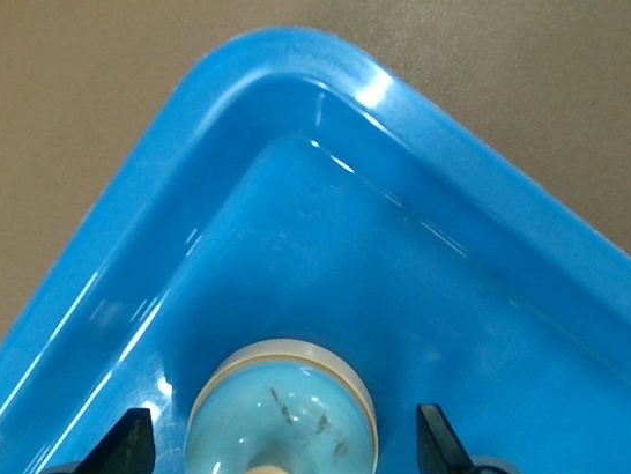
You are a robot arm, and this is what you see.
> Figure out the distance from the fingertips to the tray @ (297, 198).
7.9 centimeters
